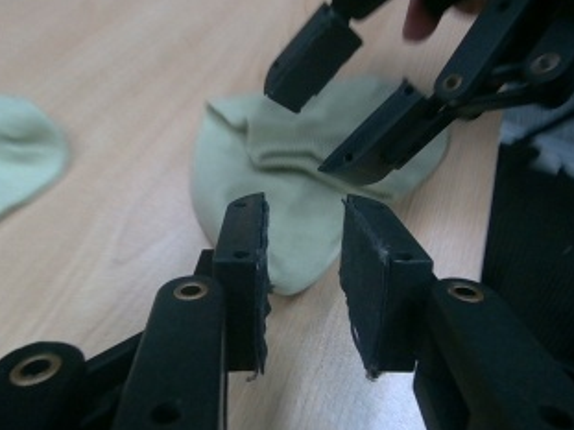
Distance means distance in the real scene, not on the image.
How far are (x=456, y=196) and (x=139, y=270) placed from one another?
0.137m

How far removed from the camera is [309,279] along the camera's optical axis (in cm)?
14.6

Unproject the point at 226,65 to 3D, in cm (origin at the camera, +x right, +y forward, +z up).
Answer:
(-3.5, 22.5, 8.4)

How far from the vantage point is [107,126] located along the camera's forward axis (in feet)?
0.618

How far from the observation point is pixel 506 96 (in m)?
0.116

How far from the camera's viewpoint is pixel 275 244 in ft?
0.494

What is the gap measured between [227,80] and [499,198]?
0.152 m

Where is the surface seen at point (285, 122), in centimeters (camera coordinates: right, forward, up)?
(-0.1, 18.7, 4.3)

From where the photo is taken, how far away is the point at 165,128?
0.625 ft

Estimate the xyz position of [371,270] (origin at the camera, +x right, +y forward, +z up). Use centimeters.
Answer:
(1.7, 8.1, -1.1)

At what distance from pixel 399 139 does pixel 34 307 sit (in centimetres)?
13.6

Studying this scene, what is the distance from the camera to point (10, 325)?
0.129m

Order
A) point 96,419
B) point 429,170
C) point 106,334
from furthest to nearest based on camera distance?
point 429,170 > point 106,334 > point 96,419

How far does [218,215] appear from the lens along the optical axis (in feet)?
0.509

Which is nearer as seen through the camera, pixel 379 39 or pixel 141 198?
pixel 141 198

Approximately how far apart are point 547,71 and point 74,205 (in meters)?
0.166

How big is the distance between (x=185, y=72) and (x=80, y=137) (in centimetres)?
6.9

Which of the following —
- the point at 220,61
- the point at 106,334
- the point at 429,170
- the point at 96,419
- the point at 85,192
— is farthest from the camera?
the point at 220,61

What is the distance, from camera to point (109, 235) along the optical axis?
153 millimetres

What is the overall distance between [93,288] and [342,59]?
5.11 inches

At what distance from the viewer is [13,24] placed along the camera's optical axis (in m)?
0.234

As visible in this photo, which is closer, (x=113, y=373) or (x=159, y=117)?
(x=113, y=373)

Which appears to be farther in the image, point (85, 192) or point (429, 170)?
point (429, 170)
